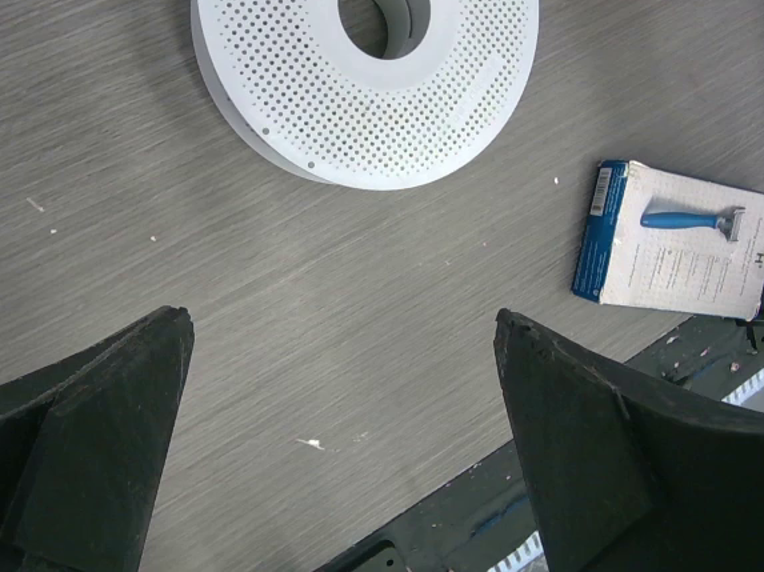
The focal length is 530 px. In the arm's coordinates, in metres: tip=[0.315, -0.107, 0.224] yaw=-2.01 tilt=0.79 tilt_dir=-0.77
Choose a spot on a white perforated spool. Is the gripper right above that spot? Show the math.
White perforated spool: at (332, 112)
Spot straight below the gripper: (245, 242)
Error right in the image: about 0.039 m
Error up in the image: about 0.075 m
Image right, in the arm's axes = (cos(yaw), sin(yaw)) = (cos(-2.01), sin(-2.01)) = (-0.425, -0.905)
Image up, in the arm's axes = (-sin(yaw), cos(yaw)) = (0.905, -0.425)
Move = error right * image right + error up * image up = 0.039 * (-0.425, -0.905) + 0.075 * (0.905, -0.425) = (0.051, -0.067) m
New position = tip + move = (0.315, -0.107) + (0.051, -0.067) = (0.366, -0.174) m
Distance to move = sqrt(0.051^2 + (-0.067)^2) = 0.084 m
Lined up (within 0.02 m)? 0.084 >= 0.02, so no
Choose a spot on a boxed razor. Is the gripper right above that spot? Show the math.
Boxed razor: at (674, 242)
Spot straight below the gripper: (245, 242)
Error right in the image: about 0.342 m
Error up in the image: about -0.011 m
Image right, in the arm's axes = (cos(yaw), sin(yaw)) = (cos(-2.01), sin(-2.01)) = (-0.425, -0.905)
Image up, in the arm's axes = (-sin(yaw), cos(yaw)) = (0.905, -0.425)
Move = error right * image right + error up * image up = 0.342 * (-0.425, -0.905) + (-0.011) * (0.905, -0.425) = (-0.155, -0.305) m
New position = tip + move = (0.315, -0.107) + (-0.155, -0.305) = (0.160, -0.412) m
Distance to move = sqrt((-0.155)^2 + (-0.305)^2) = 0.342 m
Lined up (within 0.02 m)? 0.342 >= 0.02, so no
